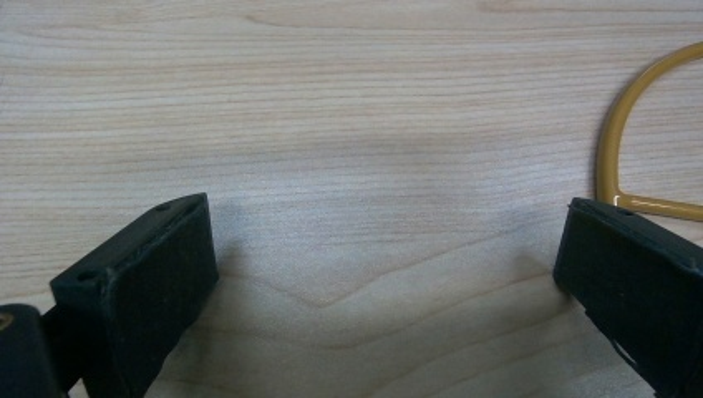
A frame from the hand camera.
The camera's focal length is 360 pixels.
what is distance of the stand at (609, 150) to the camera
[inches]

That's 4.2 inches.

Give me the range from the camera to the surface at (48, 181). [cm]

Maybe 11.1 centimeters.

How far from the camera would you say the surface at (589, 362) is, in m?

About 0.085 meters.

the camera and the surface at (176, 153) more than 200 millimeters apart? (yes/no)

No.

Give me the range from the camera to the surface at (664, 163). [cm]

Estimated at 11.1 centimeters.

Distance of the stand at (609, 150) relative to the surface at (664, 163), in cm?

Just about 2.0 centimeters.

